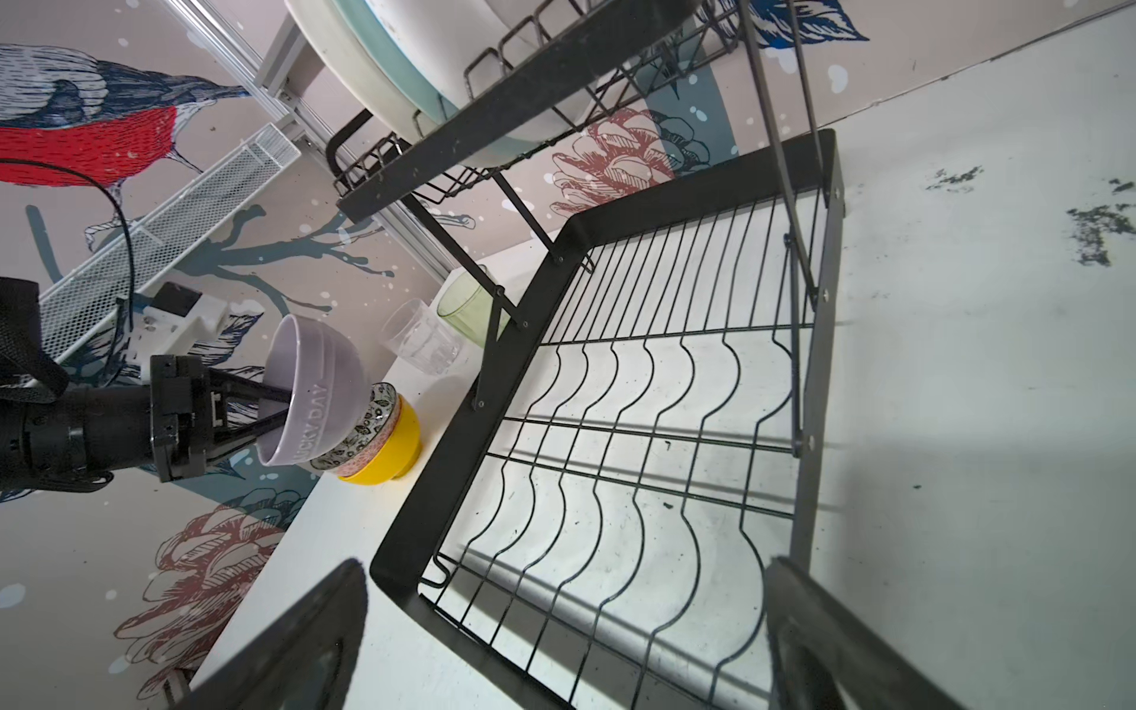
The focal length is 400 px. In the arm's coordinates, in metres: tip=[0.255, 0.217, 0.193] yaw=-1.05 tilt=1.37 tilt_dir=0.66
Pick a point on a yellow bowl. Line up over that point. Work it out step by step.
Yellow bowl: at (394, 454)
Going straight down, the gripper lands at: (768, 708)
Offset right in the image ≈ -0.320 m
Offset up in the image ≈ 0.238 m
Image right, in the arm's axes = (cos(yaw), sin(yaw)) = (cos(-1.05), sin(-1.05)) = (0.498, -0.867)
Image up, in the arm's axes = (-sin(yaw), cos(yaw)) = (0.867, 0.498)
Move = offset right * image right + offset up * image up = -0.320 * (0.498, -0.867) + 0.238 * (0.867, 0.498) = (0.047, 0.396) m
Target = tip + move = (0.255, 0.217) + (0.047, 0.396) = (0.302, 0.613) m
Distance to move = sqrt(0.047^2 + 0.396^2) = 0.399 m
Lined up before moving (within 0.02 m)? 0.399 >= 0.02, so no
